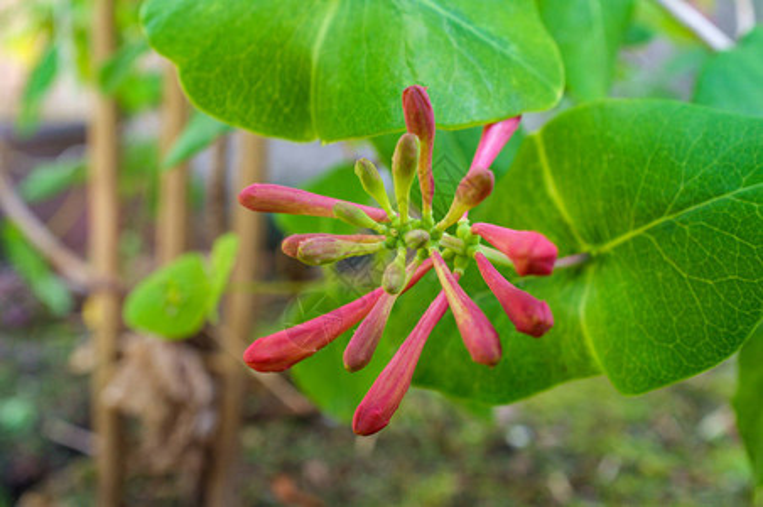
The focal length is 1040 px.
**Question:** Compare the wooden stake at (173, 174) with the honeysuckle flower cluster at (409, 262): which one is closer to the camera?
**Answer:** That's the honeysuckle flower cluster.

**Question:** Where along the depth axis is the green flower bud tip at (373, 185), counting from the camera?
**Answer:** 23.0 cm.

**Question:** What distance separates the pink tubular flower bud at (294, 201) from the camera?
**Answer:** Approximately 22.9 cm.

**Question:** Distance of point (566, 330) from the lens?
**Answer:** Looks like 27.9 cm.

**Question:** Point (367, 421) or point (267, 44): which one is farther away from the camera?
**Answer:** Point (267, 44) lies farther out.

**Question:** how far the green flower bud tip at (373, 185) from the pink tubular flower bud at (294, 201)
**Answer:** About 1.8 cm.

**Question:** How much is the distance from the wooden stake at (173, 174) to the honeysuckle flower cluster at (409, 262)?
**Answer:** Estimated: 36.9 cm.

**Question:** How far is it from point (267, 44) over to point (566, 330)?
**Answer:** Around 10.9 cm, point to point.

